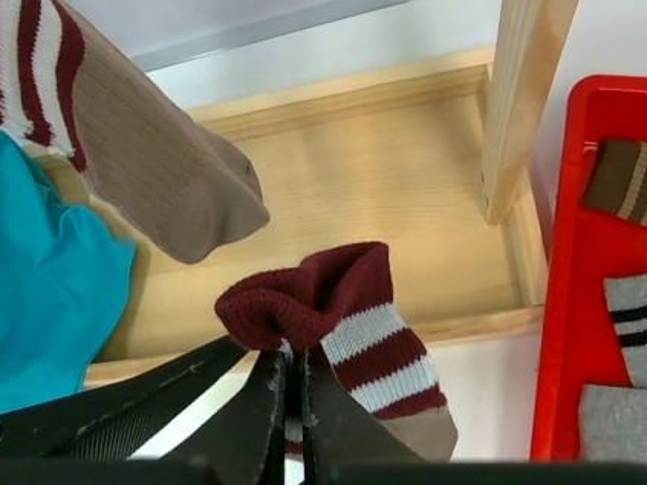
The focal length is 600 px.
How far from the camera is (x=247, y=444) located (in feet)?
0.27

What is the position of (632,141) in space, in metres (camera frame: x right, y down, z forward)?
(0.254, -0.083, 0.502)

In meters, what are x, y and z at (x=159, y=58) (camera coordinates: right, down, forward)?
(-0.177, -0.197, 0.645)

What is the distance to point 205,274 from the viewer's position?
21.57 inches

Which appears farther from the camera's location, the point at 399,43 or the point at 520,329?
the point at 399,43

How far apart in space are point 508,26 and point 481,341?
27.2 cm

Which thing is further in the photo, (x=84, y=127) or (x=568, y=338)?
(x=568, y=338)

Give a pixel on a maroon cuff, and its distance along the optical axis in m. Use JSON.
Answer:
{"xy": [43, 84], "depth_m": 0.172}

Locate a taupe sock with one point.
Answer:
[354,317]

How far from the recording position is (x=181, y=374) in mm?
163

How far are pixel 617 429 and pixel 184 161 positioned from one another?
368mm

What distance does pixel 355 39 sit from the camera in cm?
59.7

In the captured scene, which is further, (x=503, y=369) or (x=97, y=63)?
(x=503, y=369)

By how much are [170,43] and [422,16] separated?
26.7cm

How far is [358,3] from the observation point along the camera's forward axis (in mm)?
615

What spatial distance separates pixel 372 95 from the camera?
53.4 cm

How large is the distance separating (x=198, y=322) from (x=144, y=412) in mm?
381

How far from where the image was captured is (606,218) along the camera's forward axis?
1.623 ft

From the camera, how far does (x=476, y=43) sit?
1.864 ft
